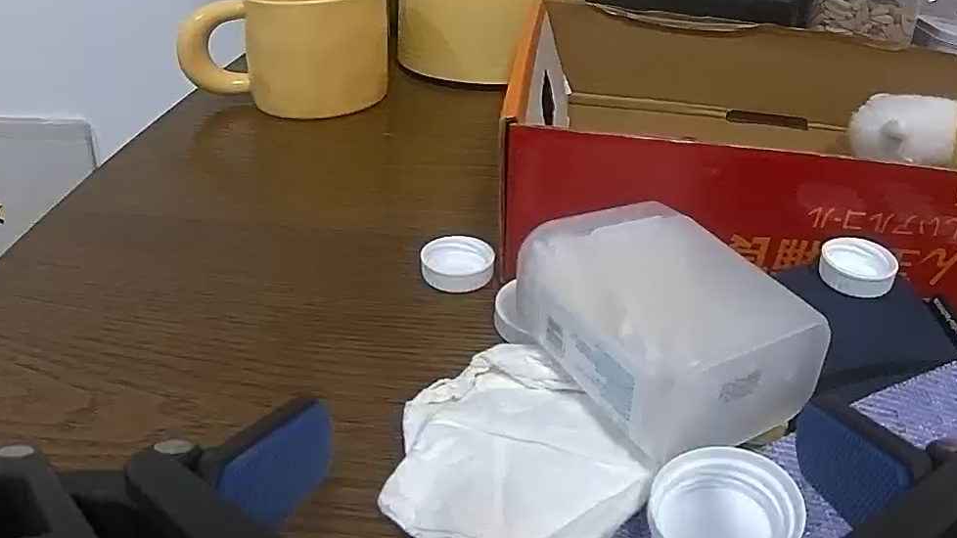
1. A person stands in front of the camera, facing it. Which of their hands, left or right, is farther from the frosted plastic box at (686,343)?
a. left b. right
b.
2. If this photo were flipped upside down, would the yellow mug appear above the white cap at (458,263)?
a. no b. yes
a.
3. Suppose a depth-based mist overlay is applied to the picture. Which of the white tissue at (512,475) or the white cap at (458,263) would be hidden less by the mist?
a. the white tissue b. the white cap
a.
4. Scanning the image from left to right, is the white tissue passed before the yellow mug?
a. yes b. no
b.
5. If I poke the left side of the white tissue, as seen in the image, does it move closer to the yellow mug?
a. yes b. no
b.
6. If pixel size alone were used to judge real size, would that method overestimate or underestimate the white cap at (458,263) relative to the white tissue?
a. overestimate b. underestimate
b.
